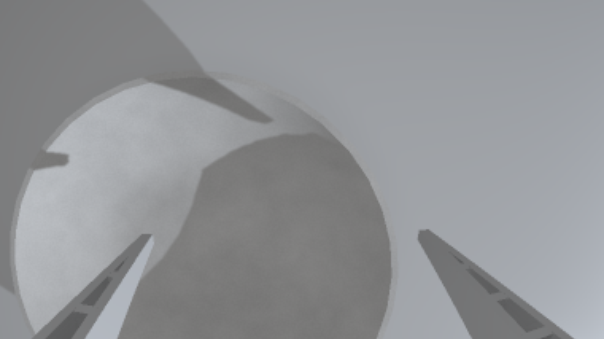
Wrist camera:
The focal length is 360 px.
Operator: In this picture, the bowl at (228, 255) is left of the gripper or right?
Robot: left
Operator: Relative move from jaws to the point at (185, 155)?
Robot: left: 1.8 inches, up: 0.7 inches and forward: 1.8 inches
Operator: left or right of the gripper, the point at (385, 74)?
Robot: right
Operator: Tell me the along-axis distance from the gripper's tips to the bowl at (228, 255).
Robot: 1.3 inches
